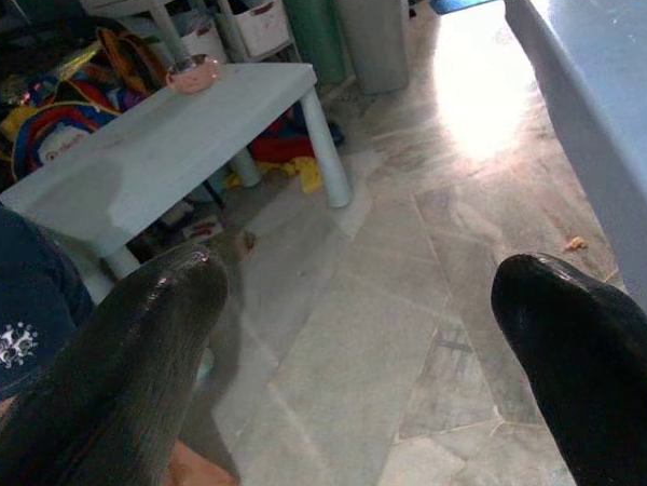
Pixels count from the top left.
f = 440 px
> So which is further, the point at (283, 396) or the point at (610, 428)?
The point at (283, 396)
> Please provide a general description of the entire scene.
The photo looks down at a stone-tiled floor in an indoor room, with two black gripper fingers in the foreground. A pale table stands on the left beside a heap of colourful items, and a blue surface extends along the right side. Bright light reflects off the floor near the top, and part of a person in dark clothing is visible at the left edge.
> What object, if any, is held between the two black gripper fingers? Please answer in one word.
Nothing
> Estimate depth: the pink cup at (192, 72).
1.195 m
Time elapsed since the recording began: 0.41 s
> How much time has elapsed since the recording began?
The elapsed time since the recording began is 0.41 s.
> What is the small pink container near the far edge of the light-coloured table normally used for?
It is normally used for holding a drink or a small amount of food.
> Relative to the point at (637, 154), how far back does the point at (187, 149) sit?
0.803 m
